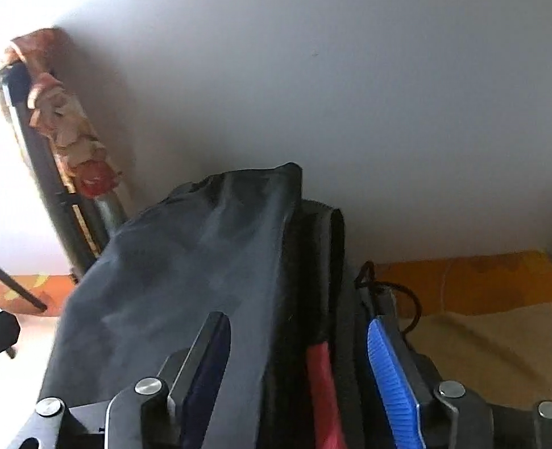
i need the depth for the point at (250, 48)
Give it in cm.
About 26.3 cm.
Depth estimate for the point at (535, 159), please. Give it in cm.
About 28.1 cm.
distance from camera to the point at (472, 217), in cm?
About 33.6 cm.
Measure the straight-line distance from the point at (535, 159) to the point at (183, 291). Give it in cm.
About 34.4 cm.
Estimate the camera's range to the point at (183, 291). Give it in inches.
About 8.3 in.
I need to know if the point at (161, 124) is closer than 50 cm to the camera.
Yes.
